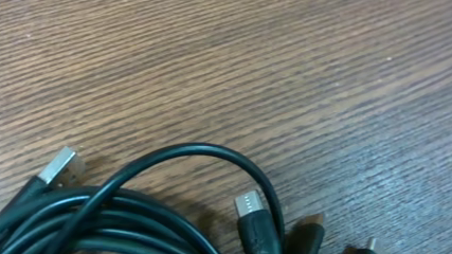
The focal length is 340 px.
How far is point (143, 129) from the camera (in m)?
0.123
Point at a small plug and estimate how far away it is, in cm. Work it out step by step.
Pixel: (261, 246)
Opposite edges: (243, 248), (278, 236)
Size in pixels = √((278 - 243)² + (248 - 236)²) = 37 px
Physical size ≈ 1.1 cm
Depth = focal length · physical size / size in pixels = 340 · 1.1 / 37 = 10.1 cm
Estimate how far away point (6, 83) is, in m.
0.123
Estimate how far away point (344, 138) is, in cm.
13.1
